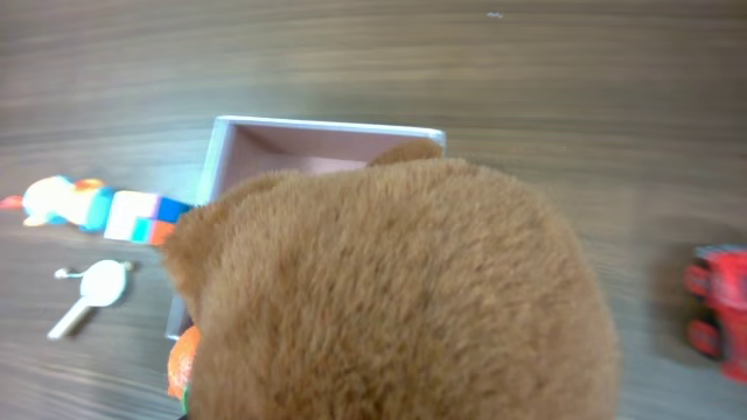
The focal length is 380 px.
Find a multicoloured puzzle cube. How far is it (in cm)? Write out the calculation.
Position in the image: (144, 214)
Edge pixels: (144, 242), (151, 194)
Apparent span = sqrt((151 - 144)**2 + (242 - 194)**2) = 49 px
True span ~ 5.0 cm
Depth = focal length * true span / apparent span = 380 * 5.0 / 49 = 38.8 cm
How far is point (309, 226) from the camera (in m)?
0.075
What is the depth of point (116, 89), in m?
0.489
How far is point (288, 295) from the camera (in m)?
0.068
